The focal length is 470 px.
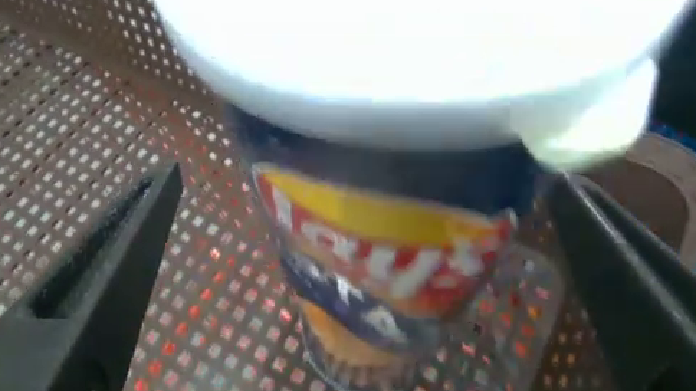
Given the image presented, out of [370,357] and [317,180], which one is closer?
[317,180]

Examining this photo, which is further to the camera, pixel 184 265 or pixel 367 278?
pixel 184 265

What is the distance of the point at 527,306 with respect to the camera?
0.779ft

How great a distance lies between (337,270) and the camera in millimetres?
85

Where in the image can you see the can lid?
(426,30)

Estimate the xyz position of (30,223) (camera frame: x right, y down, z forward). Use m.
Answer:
(-0.186, 0.016, 0.264)

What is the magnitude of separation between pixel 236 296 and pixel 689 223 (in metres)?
0.198

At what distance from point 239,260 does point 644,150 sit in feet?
0.636

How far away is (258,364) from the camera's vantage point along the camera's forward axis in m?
0.222

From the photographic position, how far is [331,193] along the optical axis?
0.203 feet

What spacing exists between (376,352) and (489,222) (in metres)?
0.074

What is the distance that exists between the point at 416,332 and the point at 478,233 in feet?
0.149

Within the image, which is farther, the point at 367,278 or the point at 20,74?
the point at 20,74

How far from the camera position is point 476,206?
6.1cm

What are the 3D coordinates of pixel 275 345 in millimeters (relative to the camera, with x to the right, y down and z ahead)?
(-36, 74, 226)

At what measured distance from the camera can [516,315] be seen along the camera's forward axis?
0.773ft

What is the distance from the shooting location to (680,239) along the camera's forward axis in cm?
17.7

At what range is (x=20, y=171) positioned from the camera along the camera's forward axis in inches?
11.11
